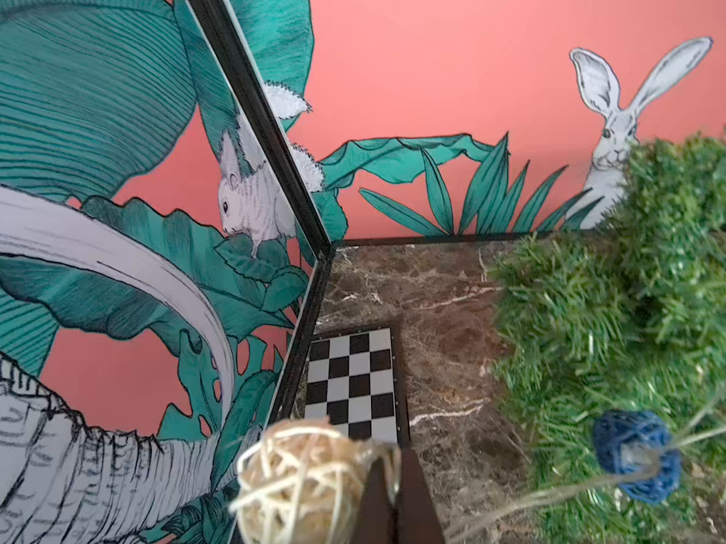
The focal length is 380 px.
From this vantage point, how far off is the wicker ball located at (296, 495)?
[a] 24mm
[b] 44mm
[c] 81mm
c
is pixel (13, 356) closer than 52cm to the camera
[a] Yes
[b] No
a
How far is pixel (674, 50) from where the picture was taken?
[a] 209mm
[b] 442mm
b
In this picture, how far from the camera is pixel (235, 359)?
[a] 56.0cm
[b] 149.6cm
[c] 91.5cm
a
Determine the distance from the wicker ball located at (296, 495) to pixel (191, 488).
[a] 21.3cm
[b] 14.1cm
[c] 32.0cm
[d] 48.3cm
d
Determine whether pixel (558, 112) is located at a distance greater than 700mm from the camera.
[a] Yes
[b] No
b
